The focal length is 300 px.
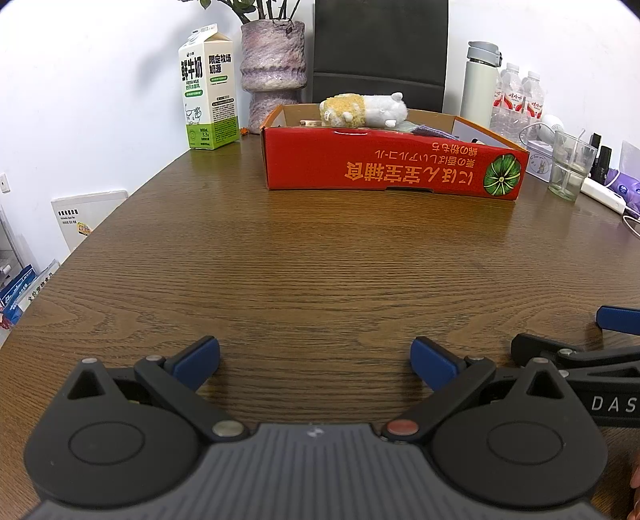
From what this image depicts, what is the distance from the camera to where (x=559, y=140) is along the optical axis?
33.8cm

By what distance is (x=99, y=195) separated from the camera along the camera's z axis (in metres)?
0.754

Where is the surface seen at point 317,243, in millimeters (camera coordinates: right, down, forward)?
(0, -20, 238)

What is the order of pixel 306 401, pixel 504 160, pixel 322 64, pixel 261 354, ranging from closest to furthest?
pixel 306 401 → pixel 261 354 → pixel 504 160 → pixel 322 64

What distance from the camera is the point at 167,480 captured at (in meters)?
0.039

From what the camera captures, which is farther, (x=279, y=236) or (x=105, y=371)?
(x=279, y=236)

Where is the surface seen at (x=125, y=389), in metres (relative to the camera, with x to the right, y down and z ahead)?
(-0.064, 0.041, 0.079)

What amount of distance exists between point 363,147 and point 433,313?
189mm

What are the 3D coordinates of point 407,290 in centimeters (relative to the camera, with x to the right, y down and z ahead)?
(6.1, 1.5, 19.4)

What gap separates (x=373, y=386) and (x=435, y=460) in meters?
0.094

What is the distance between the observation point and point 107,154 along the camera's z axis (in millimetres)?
678

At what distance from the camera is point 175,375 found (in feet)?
0.314

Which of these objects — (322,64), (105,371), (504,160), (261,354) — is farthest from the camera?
(322,64)

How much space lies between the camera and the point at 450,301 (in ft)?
0.609

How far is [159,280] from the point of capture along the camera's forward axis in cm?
20.1

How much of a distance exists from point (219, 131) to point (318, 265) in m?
0.384

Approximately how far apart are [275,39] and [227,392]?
552 millimetres

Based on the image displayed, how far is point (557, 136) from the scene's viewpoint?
341 mm

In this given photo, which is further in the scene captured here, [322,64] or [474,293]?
[322,64]

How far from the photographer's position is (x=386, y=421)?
0.123 m

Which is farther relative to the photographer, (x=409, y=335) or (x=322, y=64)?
(x=322, y=64)

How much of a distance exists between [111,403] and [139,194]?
1.164 feet

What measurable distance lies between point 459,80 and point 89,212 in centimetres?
116.1
